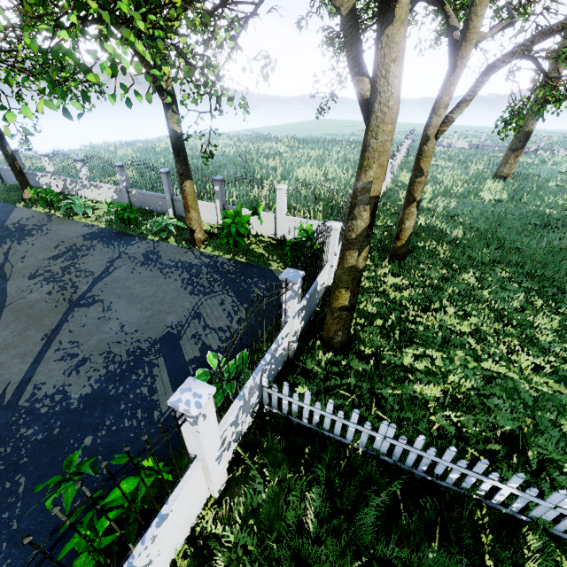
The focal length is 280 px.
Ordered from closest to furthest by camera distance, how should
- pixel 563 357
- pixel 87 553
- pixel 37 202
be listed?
pixel 87 553
pixel 563 357
pixel 37 202

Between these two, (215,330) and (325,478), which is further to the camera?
(215,330)

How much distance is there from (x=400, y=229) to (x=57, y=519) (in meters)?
11.4

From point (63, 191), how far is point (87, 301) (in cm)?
1420

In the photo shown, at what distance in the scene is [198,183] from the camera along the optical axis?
1948cm

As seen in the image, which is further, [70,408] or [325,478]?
[70,408]

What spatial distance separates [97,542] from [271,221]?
11777mm

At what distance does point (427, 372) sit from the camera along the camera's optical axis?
23.3 ft

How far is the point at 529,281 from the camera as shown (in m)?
10.0

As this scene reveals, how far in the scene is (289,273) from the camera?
19.9 ft

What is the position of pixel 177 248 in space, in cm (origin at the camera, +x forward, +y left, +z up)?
(1274, 476, 157)

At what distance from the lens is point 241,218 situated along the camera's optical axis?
10.8 meters

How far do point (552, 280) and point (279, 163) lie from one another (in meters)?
22.4

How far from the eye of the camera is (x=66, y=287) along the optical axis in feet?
32.8

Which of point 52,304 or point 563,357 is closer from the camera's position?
point 563,357

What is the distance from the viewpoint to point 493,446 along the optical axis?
528 centimetres

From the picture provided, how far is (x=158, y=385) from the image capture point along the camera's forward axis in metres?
6.69

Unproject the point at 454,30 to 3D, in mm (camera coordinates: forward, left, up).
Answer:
(8086, -4889, 7214)

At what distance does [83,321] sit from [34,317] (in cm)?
156

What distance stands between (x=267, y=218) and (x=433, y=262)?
741cm

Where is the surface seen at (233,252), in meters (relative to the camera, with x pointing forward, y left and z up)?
(12.45, 2.20, 1.34)

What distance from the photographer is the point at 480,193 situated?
19406 mm

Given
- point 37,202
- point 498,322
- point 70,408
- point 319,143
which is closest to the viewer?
point 70,408
